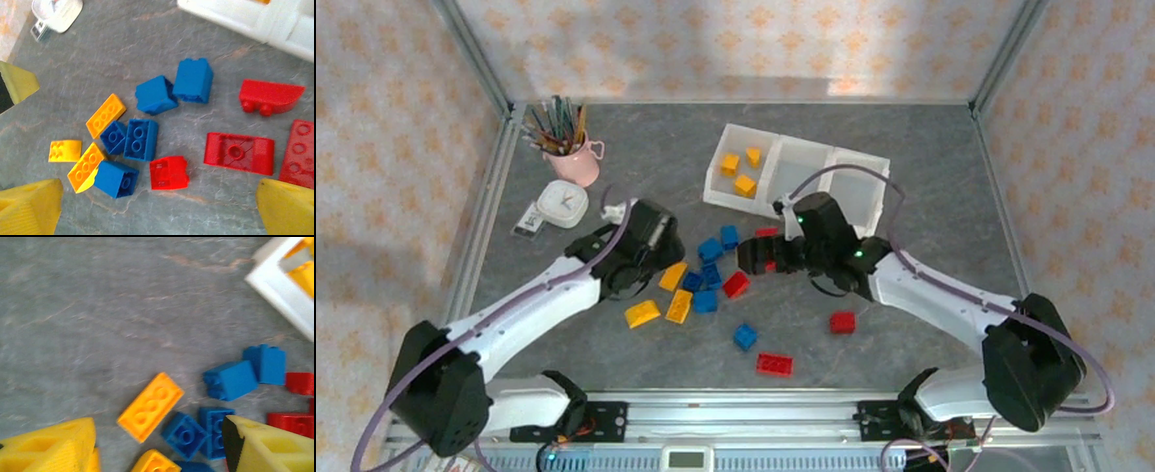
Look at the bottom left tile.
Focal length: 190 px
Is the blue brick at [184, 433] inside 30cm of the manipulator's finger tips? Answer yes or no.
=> yes
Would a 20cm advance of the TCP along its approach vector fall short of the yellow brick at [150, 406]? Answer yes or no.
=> no
